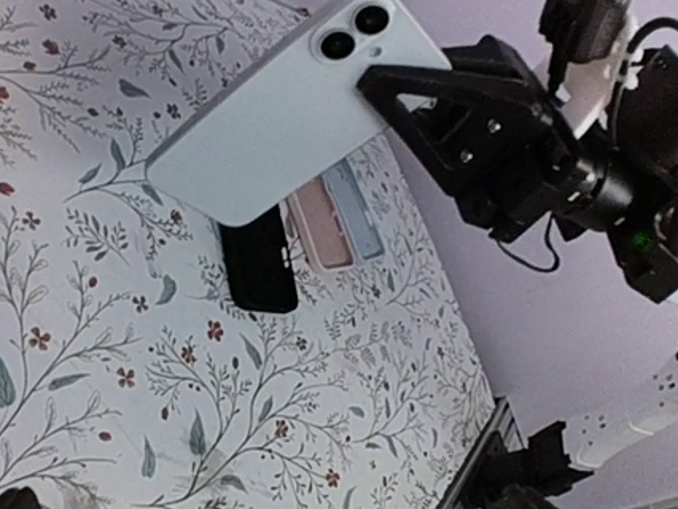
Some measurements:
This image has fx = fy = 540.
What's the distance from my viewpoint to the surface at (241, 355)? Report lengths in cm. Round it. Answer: around 41 cm
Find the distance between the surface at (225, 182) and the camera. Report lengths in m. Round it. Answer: around 0.25 m
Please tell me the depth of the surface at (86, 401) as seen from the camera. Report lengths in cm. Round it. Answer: around 28 cm
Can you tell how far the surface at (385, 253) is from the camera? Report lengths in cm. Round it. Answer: around 67 cm
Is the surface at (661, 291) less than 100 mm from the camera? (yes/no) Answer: no
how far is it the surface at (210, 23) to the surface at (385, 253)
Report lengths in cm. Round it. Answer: around 35 cm
